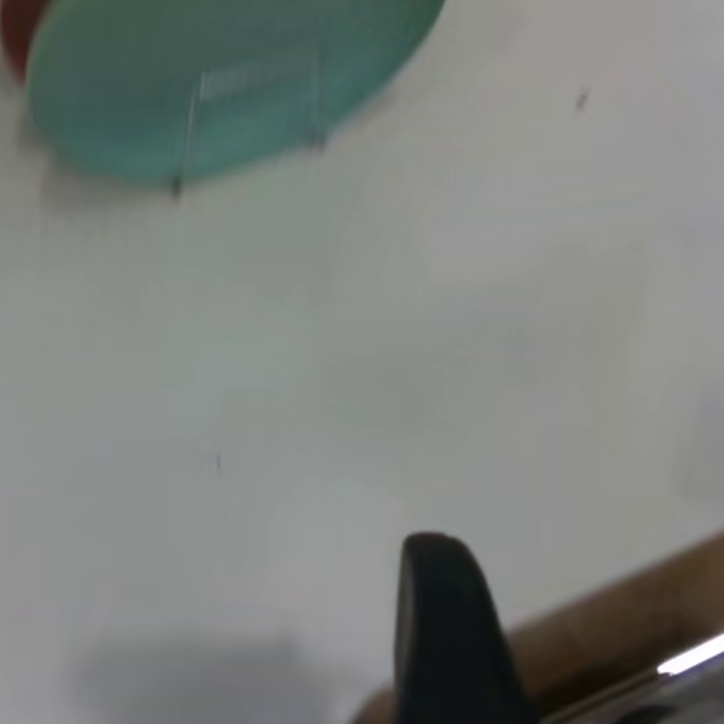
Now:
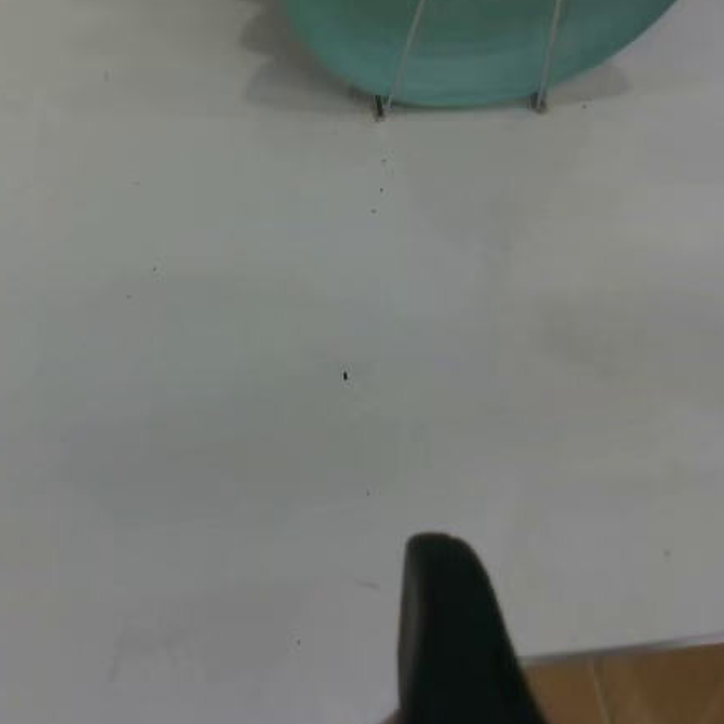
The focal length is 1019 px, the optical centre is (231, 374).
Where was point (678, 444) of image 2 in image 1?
[503, 451]
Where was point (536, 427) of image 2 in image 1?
[387, 470]
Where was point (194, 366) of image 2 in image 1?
[81, 501]
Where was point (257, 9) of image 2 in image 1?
[25, 96]
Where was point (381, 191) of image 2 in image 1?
[198, 271]
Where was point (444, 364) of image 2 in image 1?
[297, 433]
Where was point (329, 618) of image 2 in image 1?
[260, 695]
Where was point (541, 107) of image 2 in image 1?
[321, 144]
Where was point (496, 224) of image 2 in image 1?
[309, 278]
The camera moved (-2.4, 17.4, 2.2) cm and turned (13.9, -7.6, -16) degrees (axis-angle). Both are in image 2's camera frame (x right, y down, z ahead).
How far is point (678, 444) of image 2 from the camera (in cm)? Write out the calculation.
In image 1: (503, 451)
Lens distortion: small
With the camera's turn undone = (503, 451) rotated by (-13.9, 7.6, 16) degrees = (602, 818)
Disparity in y = 818 - 444 = 374 px
Pixels from centre = 818 - 374 = 444 px
Depth = (focal length * move down - pixels from centre * move ahead) / disparity = (1019 * 17.4 - 444 * 2.2) / 374 = (17730.6 - 976.8) / 374 = 16753.8 / 374 = 44.8 cm
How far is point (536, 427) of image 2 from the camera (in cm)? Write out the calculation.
In image 1: (387, 470)
Lens distortion: small
With the camera's turn undone = (387, 470) rotated by (-13.9, 7.6, 16) degrees = (469, 798)
Disparity in y = 798 - 427 = 371 px
Pixels from centre = 798 - 374 = 424 px
Depth = (focal length * move down - pixels from centre * move ahead) / disparity = (1019 * 17.4 - 424 * 2.2) / 371 = (17730.6 - 932.8) / 371 = 16797.8 / 371 = 45.3 cm
